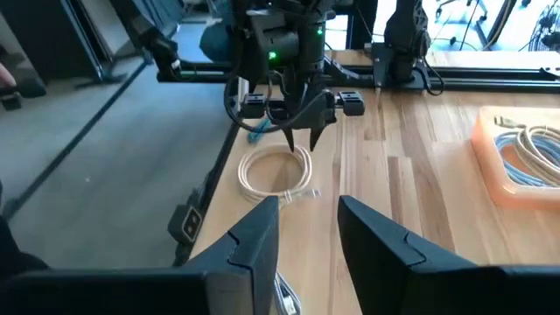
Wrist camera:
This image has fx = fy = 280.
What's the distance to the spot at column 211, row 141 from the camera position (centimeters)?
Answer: The camera is 188.6 cm from the spot at column 211, row 141.
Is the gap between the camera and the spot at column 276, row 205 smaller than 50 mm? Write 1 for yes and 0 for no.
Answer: 0
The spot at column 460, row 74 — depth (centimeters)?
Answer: I'd estimate 69.2 cm.
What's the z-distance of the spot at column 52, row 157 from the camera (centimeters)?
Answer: It's roughly 191.9 cm from the lens.
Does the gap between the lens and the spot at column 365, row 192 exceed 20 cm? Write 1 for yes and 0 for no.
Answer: 1
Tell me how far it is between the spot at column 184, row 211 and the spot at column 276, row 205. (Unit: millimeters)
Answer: approx 386 mm
